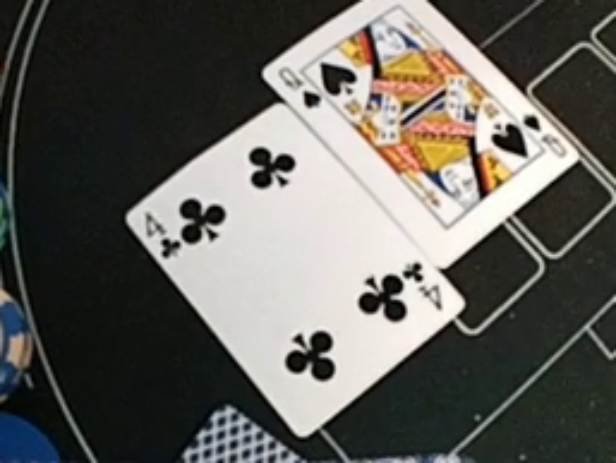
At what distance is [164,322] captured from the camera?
227mm

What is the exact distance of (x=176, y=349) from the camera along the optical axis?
0.225m

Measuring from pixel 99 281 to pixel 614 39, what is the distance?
189mm

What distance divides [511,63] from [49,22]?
0.155 m

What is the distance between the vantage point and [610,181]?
0.804ft

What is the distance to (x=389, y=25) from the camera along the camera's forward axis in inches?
10.30

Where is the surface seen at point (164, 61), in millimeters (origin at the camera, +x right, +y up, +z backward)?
(-46, 56, -258)

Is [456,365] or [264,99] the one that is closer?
[456,365]

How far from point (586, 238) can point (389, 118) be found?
0.230ft

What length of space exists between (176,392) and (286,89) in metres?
0.100

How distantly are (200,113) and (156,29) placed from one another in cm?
3.6

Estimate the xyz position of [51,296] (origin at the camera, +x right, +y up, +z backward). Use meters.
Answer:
(-0.076, -0.018, -0.230)

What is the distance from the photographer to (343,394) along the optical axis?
22.0 cm

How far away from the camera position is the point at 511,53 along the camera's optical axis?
10.25 inches

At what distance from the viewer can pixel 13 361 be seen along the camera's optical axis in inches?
8.40

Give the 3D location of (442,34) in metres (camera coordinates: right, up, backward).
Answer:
(0.045, 0.065, -0.261)

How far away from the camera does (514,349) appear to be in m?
0.226

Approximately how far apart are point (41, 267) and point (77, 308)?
0.058 feet

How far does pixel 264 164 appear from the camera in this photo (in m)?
0.244
